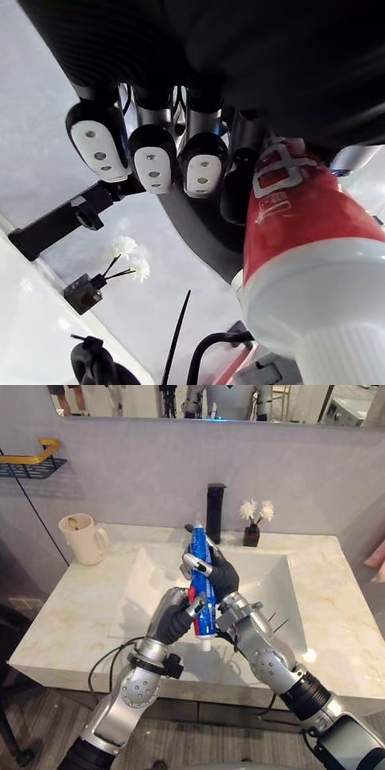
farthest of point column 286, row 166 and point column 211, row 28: Point column 286, row 166
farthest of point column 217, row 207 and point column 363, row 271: Point column 217, row 207
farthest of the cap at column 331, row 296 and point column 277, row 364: Point column 277, row 364
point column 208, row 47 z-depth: 61 millimeters
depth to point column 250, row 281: 71 millimeters
